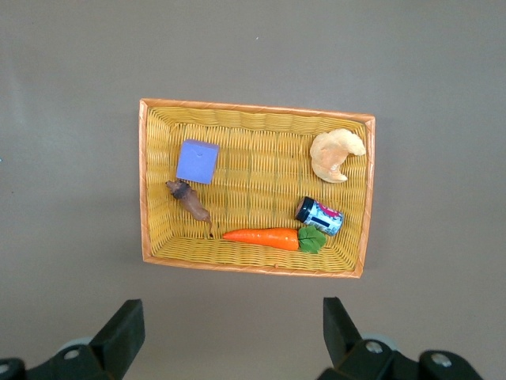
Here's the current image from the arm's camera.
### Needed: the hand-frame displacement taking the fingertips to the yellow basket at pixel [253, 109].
right: 1.2 centimetres, up: 15.3 centimetres, forward: 35.7 centimetres

